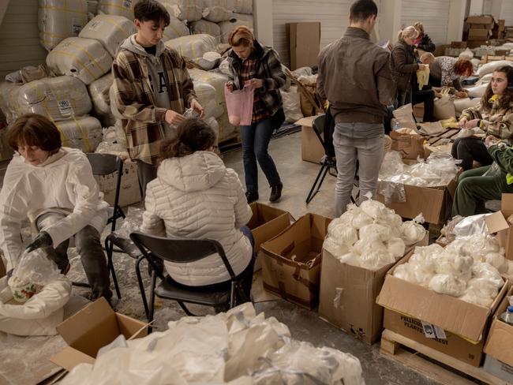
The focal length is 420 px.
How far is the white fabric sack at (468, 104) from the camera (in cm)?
587.5
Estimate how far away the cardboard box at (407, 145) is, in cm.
370.9
